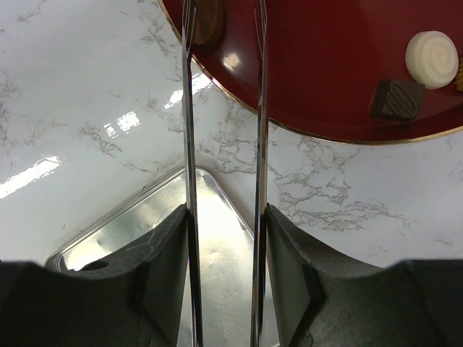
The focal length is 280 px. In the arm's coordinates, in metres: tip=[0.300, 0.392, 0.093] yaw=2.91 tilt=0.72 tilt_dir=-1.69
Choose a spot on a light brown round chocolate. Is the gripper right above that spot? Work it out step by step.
Light brown round chocolate: at (210, 22)
Where the gripper would land: (237, 185)
Offset right in the picture ≈ -0.015 m
Offset up in the picture ≈ 0.116 m
Picture right, in the arm's axes = (cos(yaw), sin(yaw)) = (cos(2.91), sin(2.91)) = (-0.973, 0.230)
Picture up, in the arm's axes = (-sin(yaw), cos(yaw)) = (-0.230, -0.973)
Move = offset right · picture right + offset up · picture up = -0.015 · (-0.973, 0.230) + 0.116 · (-0.230, -0.973) = (-0.012, -0.116) m
New position = tip + move = (0.300, 0.392) + (-0.012, -0.116) = (0.288, 0.276) m
Distance to move = √((-0.012)² + (-0.116)²) = 0.117 m
Lined up (within 0.02 m)? 0.117 ≥ 0.02, so no
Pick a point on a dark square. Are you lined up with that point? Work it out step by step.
Dark square: at (397, 98)
Where the gripper would land: (237, 185)
Offset right in the picture ≈ 0.108 m
Offset up in the picture ≈ 0.065 m
Picture right, in the arm's axes = (cos(yaw), sin(yaw)) = (cos(2.91), sin(2.91)) = (-0.973, 0.230)
Picture up, in the arm's axes = (-sin(yaw), cos(yaw)) = (-0.230, -0.973)
Move = offset right · picture right + offset up · picture up = 0.108 · (-0.973, 0.230) + 0.065 · (-0.230, -0.973) = (-0.120, -0.038) m
New position = tip + move = (0.300, 0.392) + (-0.120, -0.038) = (0.180, 0.354) m
Distance to move = √((-0.120)² + (-0.038)²) = 0.126 m
Lined up (within 0.02 m)? 0.126 ≥ 0.02, so no
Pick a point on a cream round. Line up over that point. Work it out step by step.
Cream round: at (432, 59)
Where the gripper would land: (237, 185)
Offset right in the picture ≈ 0.128 m
Offset up in the picture ≈ 0.089 m
Picture right, in the arm's axes = (cos(yaw), sin(yaw)) = (cos(2.91), sin(2.91)) = (-0.973, 0.230)
Picture up, in the arm's axes = (-sin(yaw), cos(yaw)) = (-0.230, -0.973)
Move = offset right · picture right + offset up · picture up = 0.128 · (-0.973, 0.230) + 0.089 · (-0.230, -0.973) = (-0.145, -0.057) m
New position = tip + move = (0.300, 0.392) + (-0.145, -0.057) = (0.155, 0.335) m
Distance to move = √((-0.145)² + (-0.057)²) = 0.156 m
Already lined up (within 0.02 m)? 0.156 ≥ 0.02, so no
